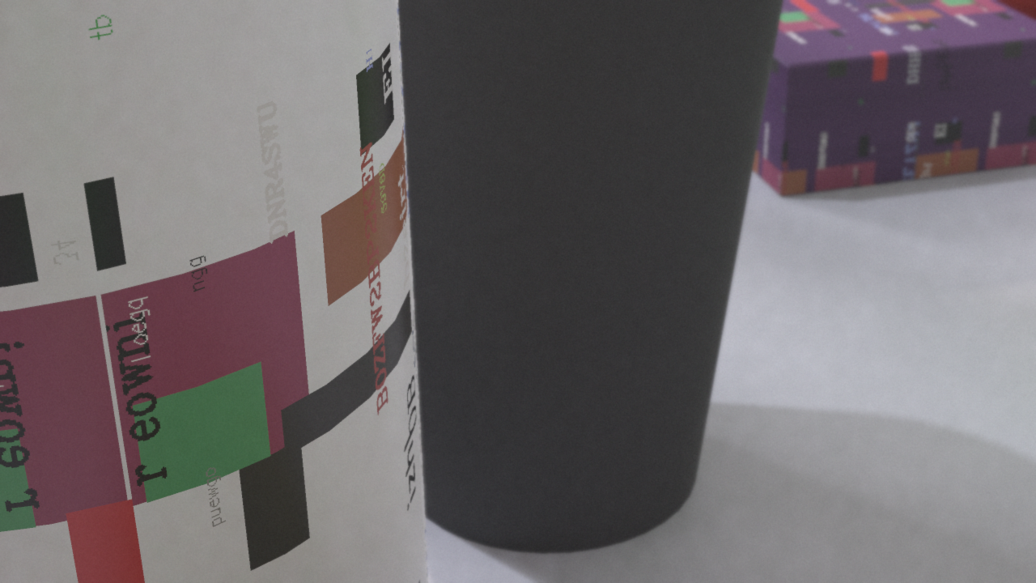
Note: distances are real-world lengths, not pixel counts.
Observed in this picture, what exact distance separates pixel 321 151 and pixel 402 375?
36 mm

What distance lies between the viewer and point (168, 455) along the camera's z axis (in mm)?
149

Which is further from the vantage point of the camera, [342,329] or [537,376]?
[537,376]

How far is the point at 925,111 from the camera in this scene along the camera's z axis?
1.406 feet

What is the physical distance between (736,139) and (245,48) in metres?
0.131

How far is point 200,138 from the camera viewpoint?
0.455 ft

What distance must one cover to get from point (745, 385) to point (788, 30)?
14.0 centimetres

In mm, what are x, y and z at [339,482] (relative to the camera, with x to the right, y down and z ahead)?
(-19, 20, 167)

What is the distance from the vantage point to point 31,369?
0.457ft

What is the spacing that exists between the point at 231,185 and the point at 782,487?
184 millimetres

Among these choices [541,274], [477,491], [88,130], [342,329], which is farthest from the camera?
[477,491]

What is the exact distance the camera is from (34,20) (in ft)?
0.416

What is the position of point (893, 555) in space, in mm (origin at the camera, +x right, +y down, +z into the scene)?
(68, 48, 282)

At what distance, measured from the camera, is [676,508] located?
0.294 metres

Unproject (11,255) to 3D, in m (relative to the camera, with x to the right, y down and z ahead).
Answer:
(-0.044, -0.003, 0.134)

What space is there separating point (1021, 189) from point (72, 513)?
0.341 m

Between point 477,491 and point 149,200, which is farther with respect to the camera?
point 477,491

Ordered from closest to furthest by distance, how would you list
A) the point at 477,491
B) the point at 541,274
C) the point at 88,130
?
1. the point at 88,130
2. the point at 541,274
3. the point at 477,491

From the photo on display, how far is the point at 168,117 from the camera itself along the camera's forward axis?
0.136 metres

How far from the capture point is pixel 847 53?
0.420 m

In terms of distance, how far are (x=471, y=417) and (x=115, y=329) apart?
135 millimetres

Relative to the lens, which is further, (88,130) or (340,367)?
(340,367)

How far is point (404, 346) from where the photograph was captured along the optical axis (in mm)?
178
